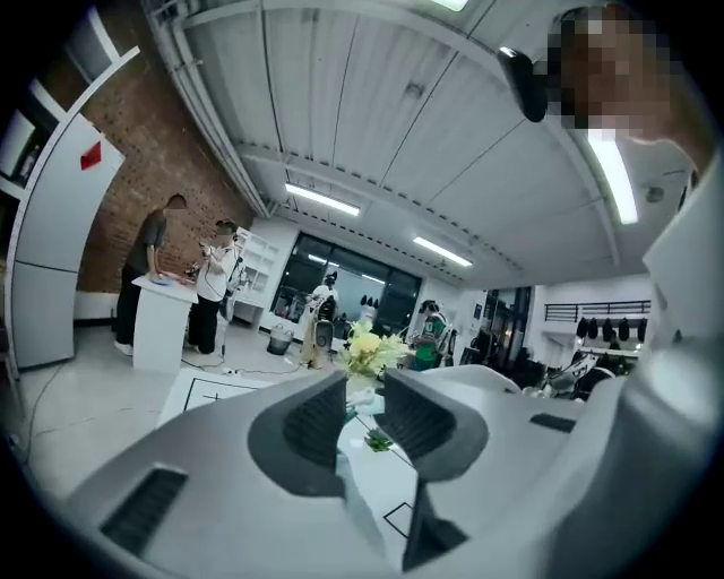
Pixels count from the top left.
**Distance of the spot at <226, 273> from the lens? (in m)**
The spot at <226, 273> sits about 1.645 metres away.

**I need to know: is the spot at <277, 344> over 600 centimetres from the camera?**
Nope

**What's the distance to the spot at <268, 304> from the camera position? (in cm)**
It's 353.1 centimetres away.

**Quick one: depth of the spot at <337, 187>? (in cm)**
Somewhere near 253.6 centimetres.

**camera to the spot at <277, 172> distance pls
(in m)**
Around 2.442 metres.

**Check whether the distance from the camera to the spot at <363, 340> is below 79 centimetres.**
Yep

